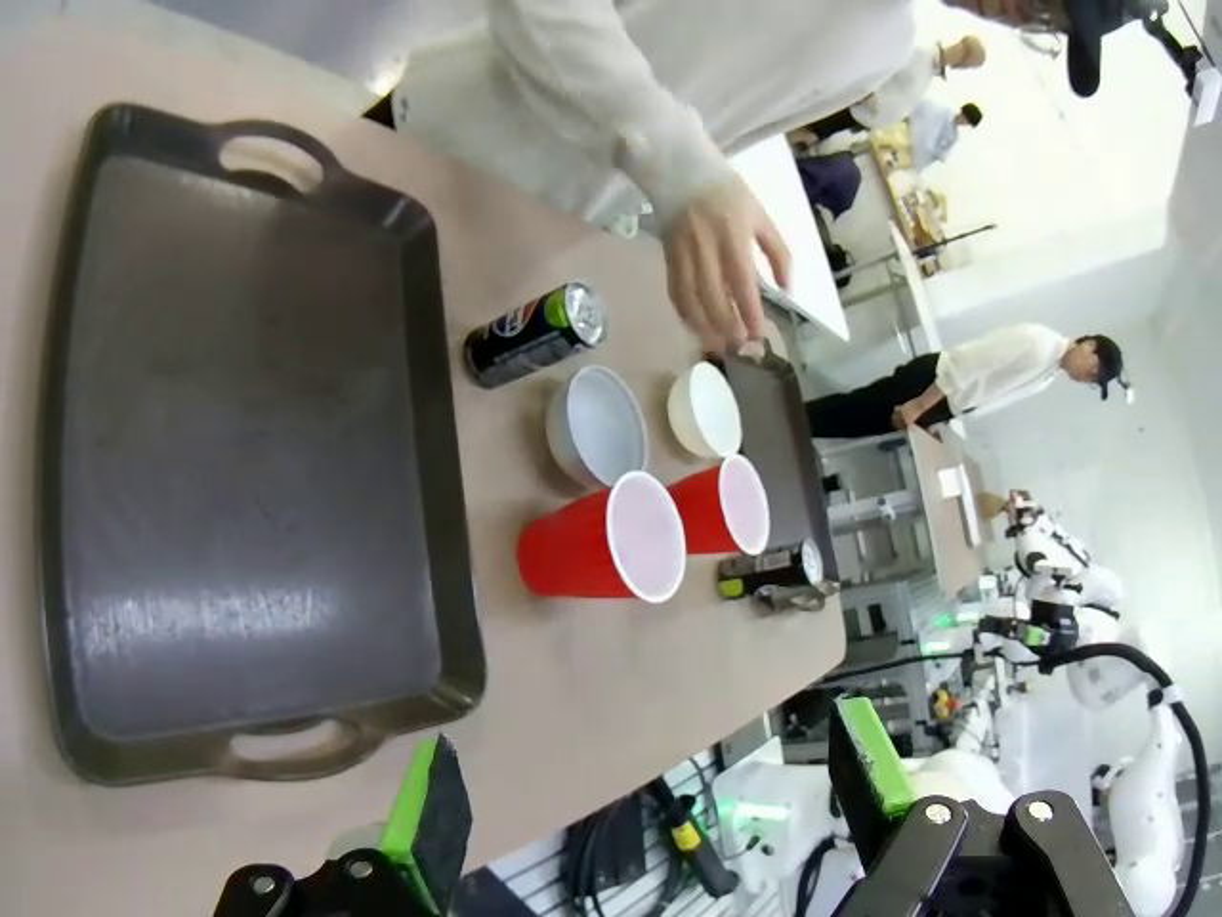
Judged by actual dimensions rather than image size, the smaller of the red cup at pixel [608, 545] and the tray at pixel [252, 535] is the red cup.
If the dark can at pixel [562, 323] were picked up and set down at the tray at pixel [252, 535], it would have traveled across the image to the left.
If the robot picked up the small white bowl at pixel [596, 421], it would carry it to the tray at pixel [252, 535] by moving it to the left in the frame.
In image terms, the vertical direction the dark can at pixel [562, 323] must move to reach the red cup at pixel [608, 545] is down.
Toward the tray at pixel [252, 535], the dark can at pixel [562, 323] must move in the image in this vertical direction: down.
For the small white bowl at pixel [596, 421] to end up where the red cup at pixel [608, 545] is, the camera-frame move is 1cm right, 10cm down and 16cm back.
